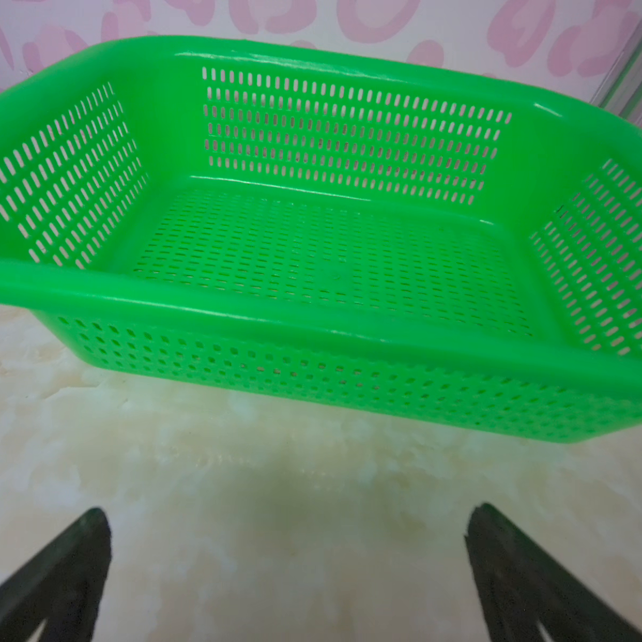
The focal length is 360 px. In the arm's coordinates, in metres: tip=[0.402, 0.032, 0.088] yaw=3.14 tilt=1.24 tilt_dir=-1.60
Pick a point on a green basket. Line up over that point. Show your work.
Green basket: at (330, 228)
Where the gripper would land: (266, 587)
Offset right in the image ≈ 0.045 m
Offset up in the image ≈ 0.229 m
Image right, in the arm's axes = (cos(yaw), sin(yaw)) = (cos(3.14), sin(3.14)) = (-1.000, 0.002)
Image up, in the arm's axes = (-sin(yaw), cos(yaw)) = (-0.002, -1.000)
Move = offset right × image right + offset up × image up = 0.045 × (-1.000, 0.002) + 0.229 × (-0.002, -1.000) = (-0.045, -0.229) m
Target = tip + move = (0.402, 0.032) + (-0.045, -0.229) = (0.357, -0.197) m
Length of the move = √((-0.045)² + (-0.229)²) = 0.233 m
Already lined up (within 0.02 m)? 0.233 ≥ 0.02, so no
